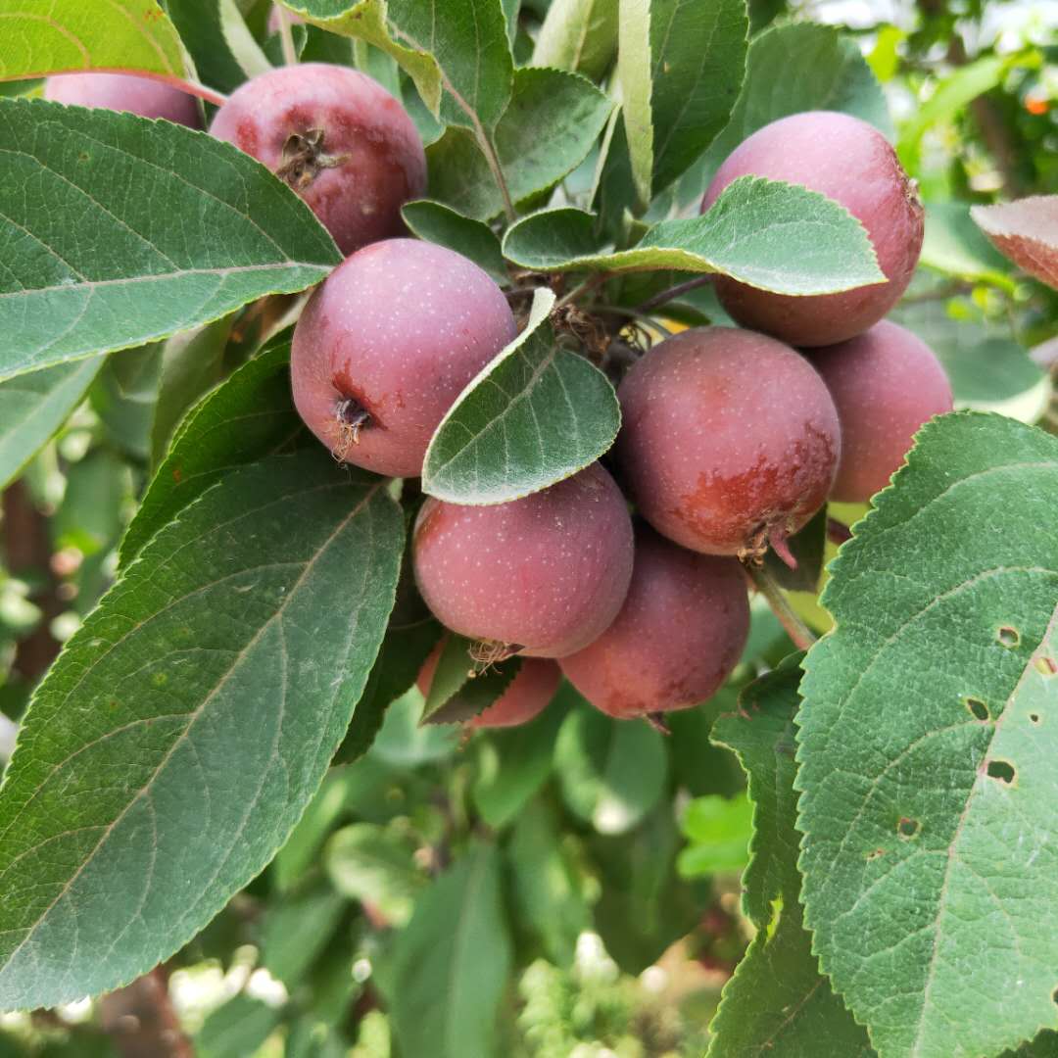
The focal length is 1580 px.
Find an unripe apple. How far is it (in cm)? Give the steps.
Position in the image: (394, 349)
Opposite edges: (328, 447), (457, 254)
Span in the image = √((457 − 328)² + (447 − 254)²) = 232 px
Real span ≈ 3.7 cm
Distance = focal length × real span / span in the image = 1580 × 3.7 / 232 = 25.2 cm
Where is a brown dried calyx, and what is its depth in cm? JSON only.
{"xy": [306, 159], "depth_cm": 26.7}
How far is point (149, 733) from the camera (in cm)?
25.7
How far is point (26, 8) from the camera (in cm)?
26.0
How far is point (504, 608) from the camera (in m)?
0.258
